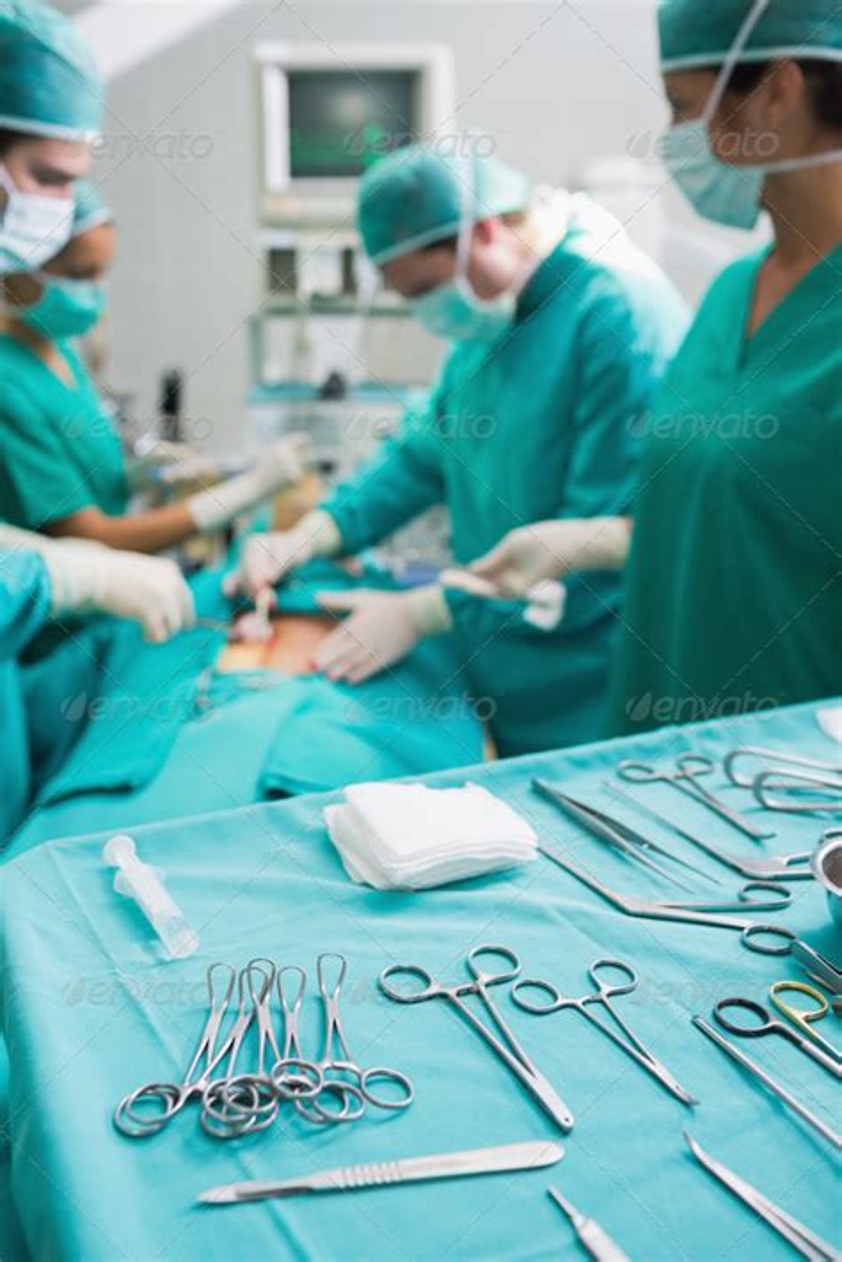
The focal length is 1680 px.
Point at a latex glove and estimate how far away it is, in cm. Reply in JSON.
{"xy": [553, 552], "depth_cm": 252.5}
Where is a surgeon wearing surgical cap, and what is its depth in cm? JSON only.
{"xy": [496, 430], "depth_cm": 266.0}
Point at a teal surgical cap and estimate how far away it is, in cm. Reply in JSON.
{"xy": [432, 197], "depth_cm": 254.3}
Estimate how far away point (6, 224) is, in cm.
232.6
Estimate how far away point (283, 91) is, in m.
3.411
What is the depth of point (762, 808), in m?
1.861
